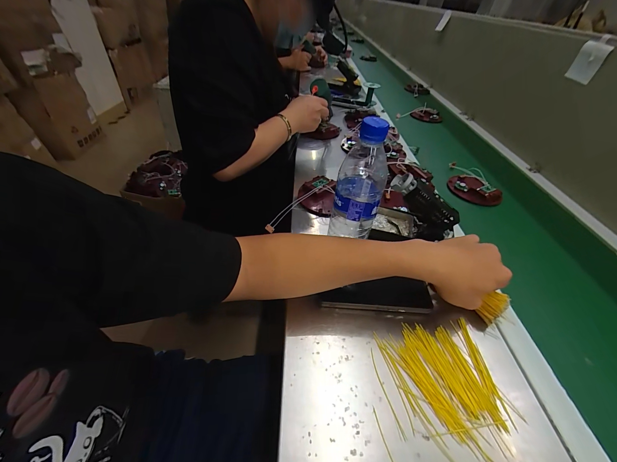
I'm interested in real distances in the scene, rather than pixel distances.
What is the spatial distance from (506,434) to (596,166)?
0.831 m

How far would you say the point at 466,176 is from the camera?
26.21 inches

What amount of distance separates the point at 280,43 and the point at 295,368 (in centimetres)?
71.0

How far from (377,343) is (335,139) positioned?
2.102 ft

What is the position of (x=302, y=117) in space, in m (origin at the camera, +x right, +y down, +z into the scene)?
(-0.015, -0.266, 0.612)

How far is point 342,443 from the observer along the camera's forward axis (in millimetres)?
260

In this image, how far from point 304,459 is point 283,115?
1.901ft

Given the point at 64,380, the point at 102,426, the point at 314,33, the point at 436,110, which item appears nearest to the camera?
the point at 64,380

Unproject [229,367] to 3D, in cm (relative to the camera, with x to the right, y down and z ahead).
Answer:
(-14.6, 25.3, 48.3)

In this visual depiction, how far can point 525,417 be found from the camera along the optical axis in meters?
0.289

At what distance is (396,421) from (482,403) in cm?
10.5

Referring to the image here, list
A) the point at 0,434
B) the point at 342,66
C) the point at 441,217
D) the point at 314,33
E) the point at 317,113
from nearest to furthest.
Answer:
the point at 0,434
the point at 441,217
the point at 317,113
the point at 342,66
the point at 314,33

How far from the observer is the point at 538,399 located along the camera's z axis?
307 millimetres

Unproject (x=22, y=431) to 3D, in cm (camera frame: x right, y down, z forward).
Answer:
(-18.1, 12.7, 16.5)

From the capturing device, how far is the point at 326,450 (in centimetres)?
25.6

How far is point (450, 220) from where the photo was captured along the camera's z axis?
0.431 meters

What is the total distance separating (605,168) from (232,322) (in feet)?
4.412

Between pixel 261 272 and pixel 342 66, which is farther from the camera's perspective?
pixel 342 66

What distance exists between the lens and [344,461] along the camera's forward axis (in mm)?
250

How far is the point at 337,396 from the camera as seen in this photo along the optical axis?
0.290 m

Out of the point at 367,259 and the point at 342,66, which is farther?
the point at 342,66

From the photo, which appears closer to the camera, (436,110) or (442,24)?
(436,110)

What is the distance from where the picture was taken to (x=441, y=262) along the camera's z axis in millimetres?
298
